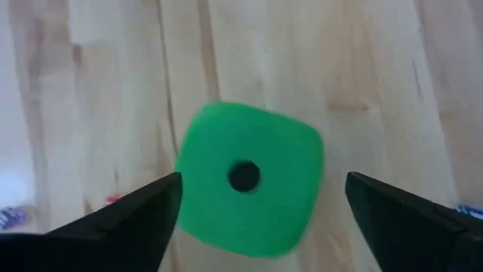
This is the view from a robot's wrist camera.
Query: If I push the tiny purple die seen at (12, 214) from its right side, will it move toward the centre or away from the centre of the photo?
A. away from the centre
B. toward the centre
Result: A
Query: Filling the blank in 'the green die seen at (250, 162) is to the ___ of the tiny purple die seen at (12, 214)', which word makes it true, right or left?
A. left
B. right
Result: B
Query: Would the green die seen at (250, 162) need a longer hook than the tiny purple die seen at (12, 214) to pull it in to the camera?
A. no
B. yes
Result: A
